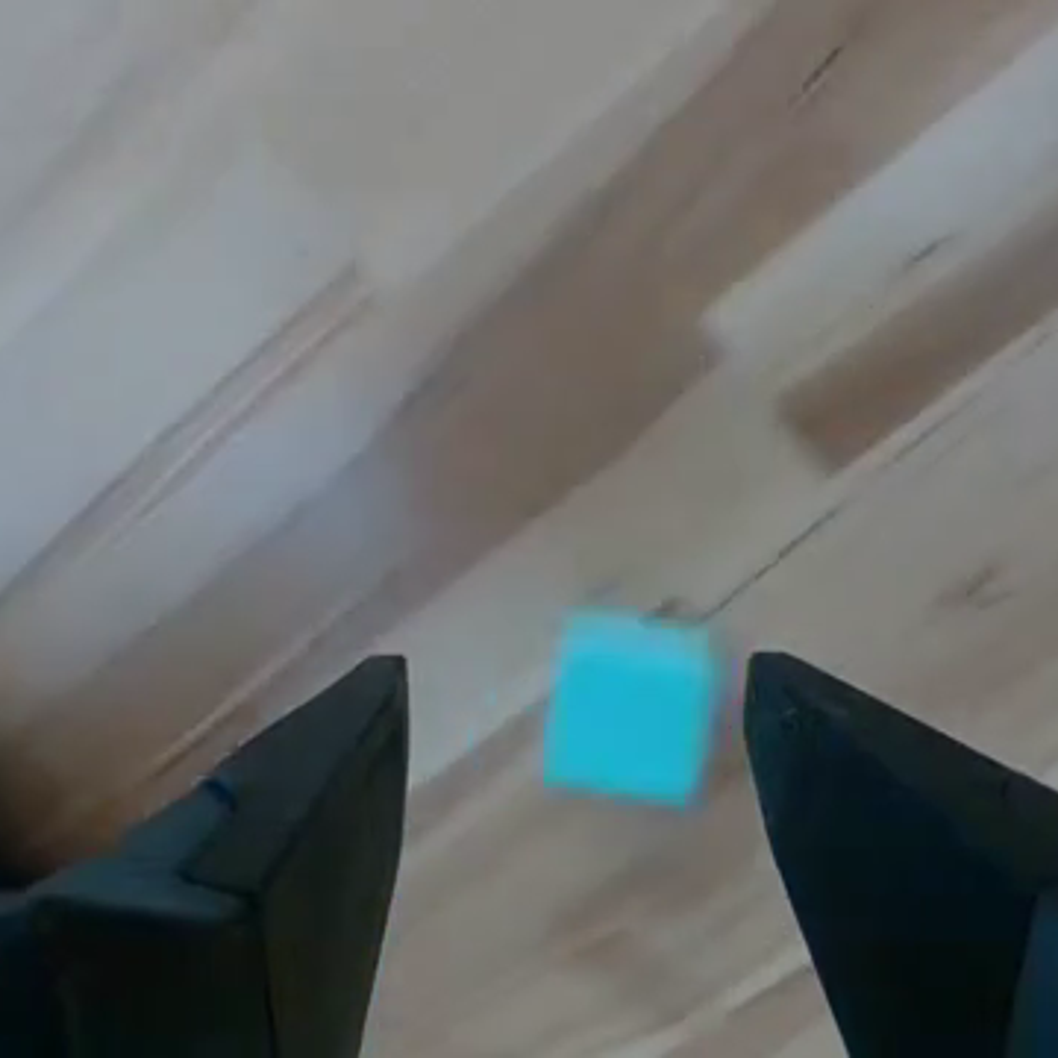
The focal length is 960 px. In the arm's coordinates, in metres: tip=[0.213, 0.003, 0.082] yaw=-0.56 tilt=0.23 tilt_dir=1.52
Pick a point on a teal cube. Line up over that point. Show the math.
Teal cube: pixel (630, 706)
Going straight down, the gripper lands at: (602, 560)
Error right in the image ~ 0.005 m
Error up in the image ~ -0.024 m
Image right, in the arm's axes = (cos(yaw), sin(yaw)) = (cos(-0.56), sin(-0.56)) = (0.847, -0.531)
Image up, in the arm's axes = (-sin(yaw), cos(yaw)) = (0.531, 0.847)
Move = error right * image right + error up * image up = 0.005 * (0.847, -0.531) + (-0.024) * (0.531, 0.847) = (-0.009, -0.023) m
Goal = tip + move = (0.213, 0.003) + (-0.009, -0.023) = (0.204, -0.020) m
Distance to move = sqrt((-0.009)**2 + (-0.023)**2) = 0.025 m
Lined up before the move (within 0.02 m)? 0.025 >= 0.02, so no
